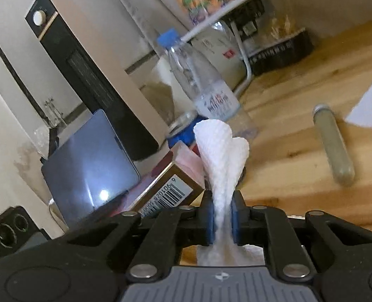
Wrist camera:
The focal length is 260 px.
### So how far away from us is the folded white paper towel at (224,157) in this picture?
0.133 m

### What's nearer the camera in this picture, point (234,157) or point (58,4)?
point (234,157)

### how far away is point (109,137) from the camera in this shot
0.509 m

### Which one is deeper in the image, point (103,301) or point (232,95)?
point (232,95)

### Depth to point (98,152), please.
0.518 m

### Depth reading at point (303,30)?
0.543 m

